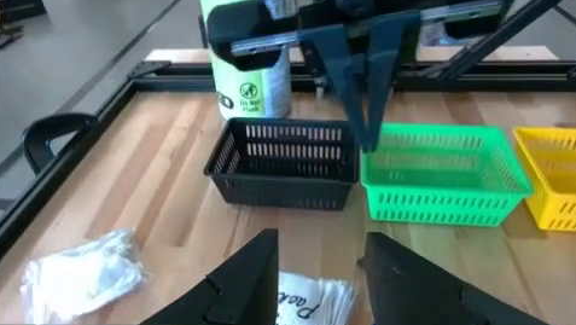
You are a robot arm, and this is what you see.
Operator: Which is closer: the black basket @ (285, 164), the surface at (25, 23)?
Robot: The black basket @ (285, 164)
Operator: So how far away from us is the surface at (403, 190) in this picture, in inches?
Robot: 14.4 inches
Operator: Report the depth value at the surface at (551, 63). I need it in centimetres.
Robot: 65.0 centimetres
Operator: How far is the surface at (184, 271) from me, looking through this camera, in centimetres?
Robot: 36.9 centimetres
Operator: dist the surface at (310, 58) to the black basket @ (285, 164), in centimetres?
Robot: 25.4 centimetres
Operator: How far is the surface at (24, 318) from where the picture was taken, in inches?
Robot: 13.2 inches
